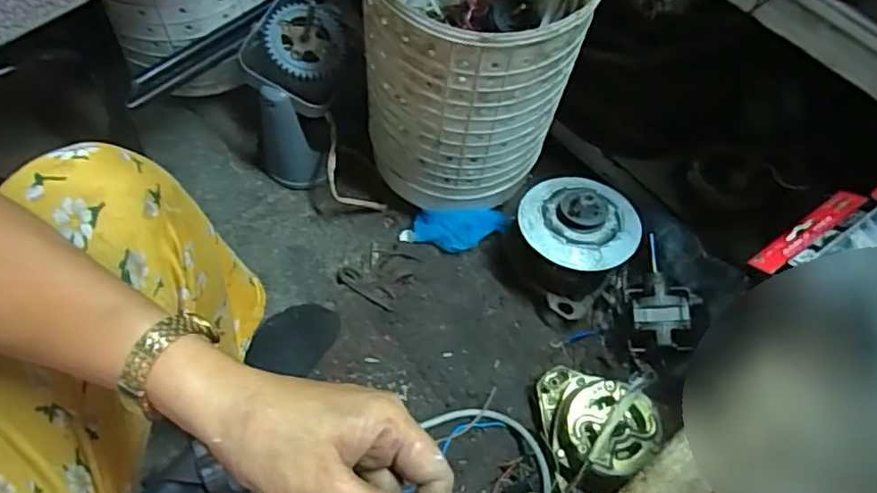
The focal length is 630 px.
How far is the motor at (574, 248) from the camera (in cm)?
84.0
